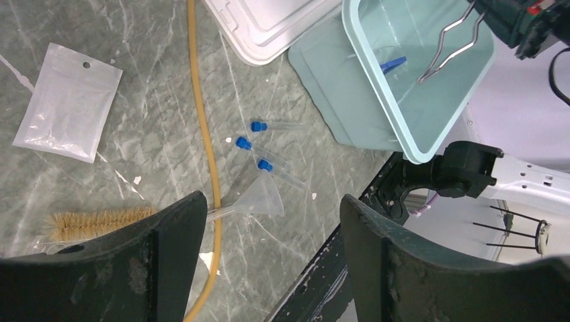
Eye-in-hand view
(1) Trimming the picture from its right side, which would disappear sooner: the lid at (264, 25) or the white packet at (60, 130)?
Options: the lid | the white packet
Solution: the lid
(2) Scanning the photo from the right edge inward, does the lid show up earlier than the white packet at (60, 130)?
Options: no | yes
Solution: yes
